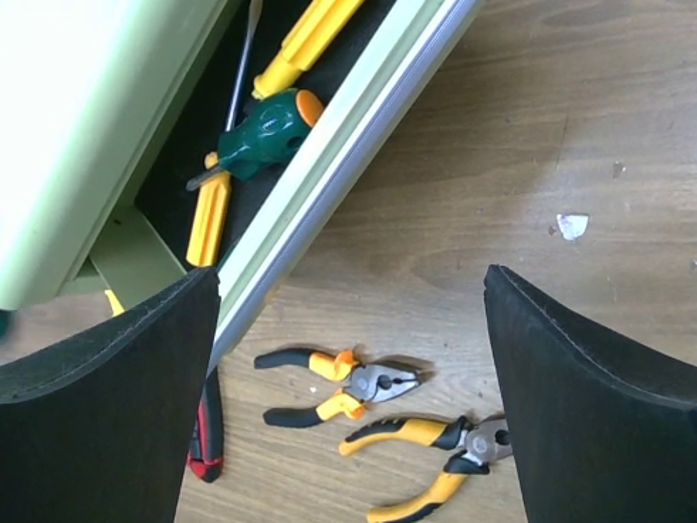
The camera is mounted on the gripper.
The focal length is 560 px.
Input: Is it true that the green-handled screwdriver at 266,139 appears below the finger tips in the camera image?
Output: No
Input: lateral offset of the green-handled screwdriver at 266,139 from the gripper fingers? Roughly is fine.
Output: Left by 46 mm
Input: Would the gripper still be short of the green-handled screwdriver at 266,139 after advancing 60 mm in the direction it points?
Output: Yes
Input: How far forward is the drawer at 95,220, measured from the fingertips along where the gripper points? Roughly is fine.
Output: 95 mm
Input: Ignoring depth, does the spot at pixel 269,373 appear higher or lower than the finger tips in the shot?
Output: Lower
